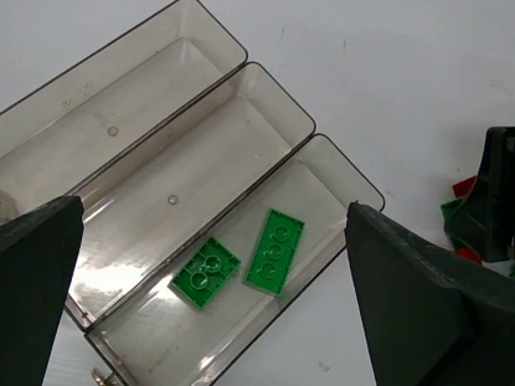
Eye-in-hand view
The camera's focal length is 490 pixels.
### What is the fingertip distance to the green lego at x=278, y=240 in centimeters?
The Euclidean distance from the gripper fingertips to the green lego at x=278, y=240 is 25.4 centimetres.

